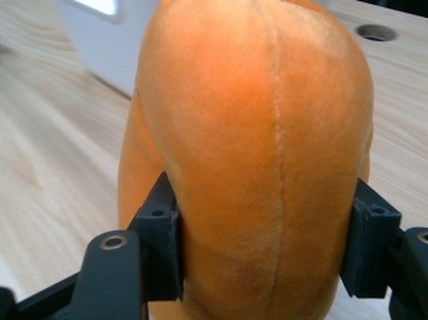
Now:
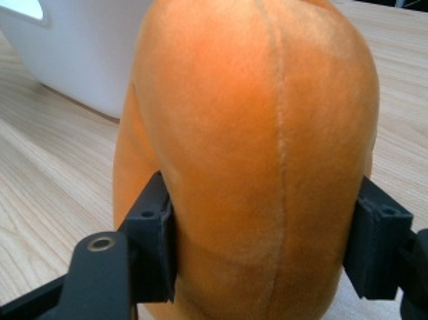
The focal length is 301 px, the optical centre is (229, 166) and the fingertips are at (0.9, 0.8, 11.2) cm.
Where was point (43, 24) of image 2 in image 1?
[112, 19]
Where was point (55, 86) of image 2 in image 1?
[107, 78]
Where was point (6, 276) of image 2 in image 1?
[61, 268]
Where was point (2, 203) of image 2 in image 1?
[54, 193]
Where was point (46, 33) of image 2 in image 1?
[112, 28]
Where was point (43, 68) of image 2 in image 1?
[98, 59]
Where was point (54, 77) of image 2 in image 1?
[108, 70]
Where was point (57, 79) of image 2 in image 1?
[110, 72]
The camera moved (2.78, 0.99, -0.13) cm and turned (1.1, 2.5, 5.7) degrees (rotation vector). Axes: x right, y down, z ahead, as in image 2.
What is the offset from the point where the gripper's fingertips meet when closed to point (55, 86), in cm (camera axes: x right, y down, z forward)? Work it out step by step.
Match in image 1: (107, 78)
Lens distortion: small
Without the rotation = (107, 78) rotated by (-1.1, -2.5, -5.7) degrees = (84, 96)
Disparity in x = 84 - 55 = 29 px
Pixels from centre = 84 - 229 = -145 px
Depth = (focal length * move right - pixels from centre * move ahead) / disparity = (301 * 2.78 - (-145) * (-0.13)) / 29 = (836.78 - 18.85) / 29 = 817.93 / 29 = 28.2 cm
Right of the camera = (x - centre x) * depth / focal length = (55 - 229) * 28.2 / 301 = -16.3 cm
Down from the camera = (y - centre y) * depth / focal length = (86 - 166) * 28.2 / 301 = -7.5 cm
From the fingertips = (right, down, depth) - fingertips = (-16.3, -7.5, 28.2) - (0.9, 0.8, 11.2) = (-17.2, -8.3, 17.0) cm
Between the fingers? no
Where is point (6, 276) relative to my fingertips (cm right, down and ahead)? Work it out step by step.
Match in image 1: (61, 268)
Lens distortion: small
Without the rotation = (61, 268) rotated by (-1.1, -2.5, -5.7) degrees = (54, 295)
Disparity in x = 54 - 6 = 48 px
Pixels from centre = 54 - 229 = -175 px
Depth = (focal length * move right - pixels from centre * move ahead) / disparity = (301 * 2.78 - (-175) * (-0.13)) / 48 = (836.78 - 22.75) / 48 = 814.03 / 48 = 17.0 cm
Right of the camera: about -12.8 cm
Down from the camera: about 6.3 cm
From the fingertips = (right, down, depth) - fingertips = (-12.8, 6.3, 17.0) - (0.9, 0.8, 11.2) = (-13.7, 5.5, 5.8) cm
Between the fingers? no
